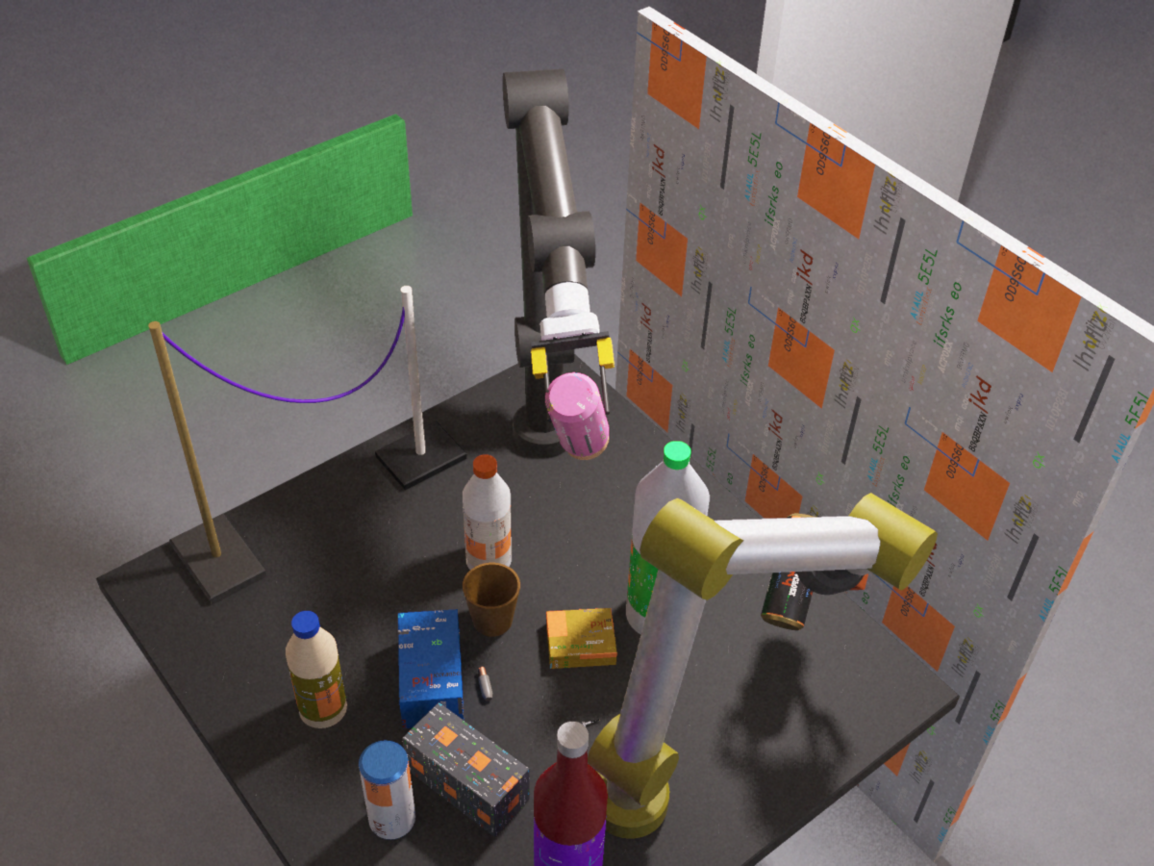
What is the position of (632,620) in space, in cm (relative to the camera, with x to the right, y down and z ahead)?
(7.2, 24.2, 174.0)

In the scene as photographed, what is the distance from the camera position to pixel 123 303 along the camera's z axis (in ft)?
9.583

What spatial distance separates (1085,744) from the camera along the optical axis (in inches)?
91.84

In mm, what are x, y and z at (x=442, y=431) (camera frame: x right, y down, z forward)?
(-196, -2, 1965)

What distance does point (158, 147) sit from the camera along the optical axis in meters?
3.496

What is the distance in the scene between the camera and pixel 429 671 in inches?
63.98

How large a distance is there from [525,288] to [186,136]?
2.075 m

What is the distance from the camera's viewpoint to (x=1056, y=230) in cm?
333.9

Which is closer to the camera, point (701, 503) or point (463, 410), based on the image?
point (701, 503)

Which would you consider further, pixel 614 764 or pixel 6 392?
pixel 6 392

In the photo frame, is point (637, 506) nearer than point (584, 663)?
Yes

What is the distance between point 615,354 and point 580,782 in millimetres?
1740

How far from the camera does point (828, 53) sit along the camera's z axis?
2.440 meters

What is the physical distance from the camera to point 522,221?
1744mm

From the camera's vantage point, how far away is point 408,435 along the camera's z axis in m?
1.958

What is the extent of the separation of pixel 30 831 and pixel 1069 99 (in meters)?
3.175

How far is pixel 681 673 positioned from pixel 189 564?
74.0 centimetres
